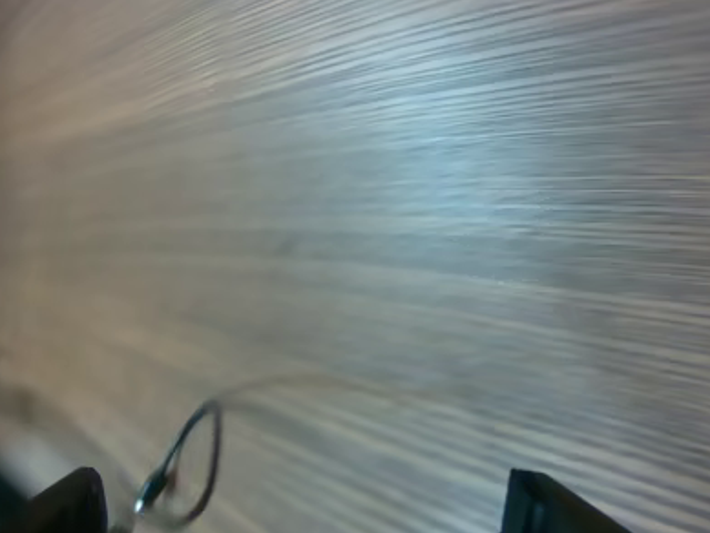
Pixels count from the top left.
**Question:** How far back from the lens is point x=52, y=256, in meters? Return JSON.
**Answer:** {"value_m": 0.488}

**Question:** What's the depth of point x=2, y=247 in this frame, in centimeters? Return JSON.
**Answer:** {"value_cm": 59.0}

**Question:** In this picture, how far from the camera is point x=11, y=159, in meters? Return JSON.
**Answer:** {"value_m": 0.554}

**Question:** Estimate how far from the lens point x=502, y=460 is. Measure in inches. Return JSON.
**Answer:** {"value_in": 7.9}

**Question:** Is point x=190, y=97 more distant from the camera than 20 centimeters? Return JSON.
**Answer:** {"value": true}

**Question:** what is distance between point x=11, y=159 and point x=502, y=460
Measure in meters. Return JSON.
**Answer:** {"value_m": 0.548}

